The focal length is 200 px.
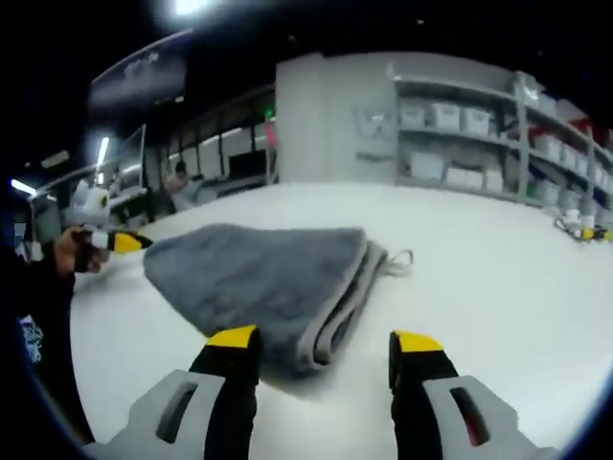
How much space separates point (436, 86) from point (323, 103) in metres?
1.472

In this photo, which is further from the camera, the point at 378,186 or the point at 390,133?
the point at 390,133

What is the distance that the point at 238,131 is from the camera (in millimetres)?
3499

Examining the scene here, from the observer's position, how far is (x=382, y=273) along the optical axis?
224 millimetres

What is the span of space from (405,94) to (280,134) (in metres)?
1.803

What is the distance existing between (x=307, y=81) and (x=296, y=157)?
115.6cm

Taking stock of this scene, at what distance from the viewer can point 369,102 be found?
2097mm

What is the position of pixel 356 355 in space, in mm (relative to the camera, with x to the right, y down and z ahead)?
(27, 82, 124)

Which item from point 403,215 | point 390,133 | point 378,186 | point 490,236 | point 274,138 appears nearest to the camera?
point 490,236

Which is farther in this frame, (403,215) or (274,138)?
(274,138)

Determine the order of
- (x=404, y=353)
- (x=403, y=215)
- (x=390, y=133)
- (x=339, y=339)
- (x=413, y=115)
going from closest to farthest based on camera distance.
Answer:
(x=404, y=353) → (x=339, y=339) → (x=403, y=215) → (x=413, y=115) → (x=390, y=133)

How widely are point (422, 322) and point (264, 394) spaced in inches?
5.22

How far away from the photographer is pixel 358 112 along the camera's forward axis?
219.6 centimetres

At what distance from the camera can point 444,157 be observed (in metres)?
2.007

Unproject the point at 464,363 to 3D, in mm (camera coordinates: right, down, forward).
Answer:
(103, 89, 95)

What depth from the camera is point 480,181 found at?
167.8 centimetres

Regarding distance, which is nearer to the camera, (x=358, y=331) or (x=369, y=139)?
(x=358, y=331)

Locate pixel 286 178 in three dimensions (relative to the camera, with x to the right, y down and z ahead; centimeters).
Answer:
(-45.9, -85.5, 284.2)

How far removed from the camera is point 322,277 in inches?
6.60

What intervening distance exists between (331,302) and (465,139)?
2759 mm

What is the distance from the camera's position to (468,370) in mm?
88

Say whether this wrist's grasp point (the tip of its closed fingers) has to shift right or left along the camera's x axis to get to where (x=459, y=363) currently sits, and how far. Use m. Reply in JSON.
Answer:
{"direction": "right", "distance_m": 0.087}

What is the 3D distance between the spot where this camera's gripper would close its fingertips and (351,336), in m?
0.028

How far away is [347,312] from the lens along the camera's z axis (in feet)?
0.449

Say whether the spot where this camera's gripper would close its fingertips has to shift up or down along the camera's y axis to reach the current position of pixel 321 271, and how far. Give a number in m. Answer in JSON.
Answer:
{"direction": "up", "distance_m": 0.026}

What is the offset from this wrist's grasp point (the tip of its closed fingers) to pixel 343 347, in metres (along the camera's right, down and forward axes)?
(0.007, 0.024, 0.004)

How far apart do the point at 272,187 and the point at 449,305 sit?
1123mm
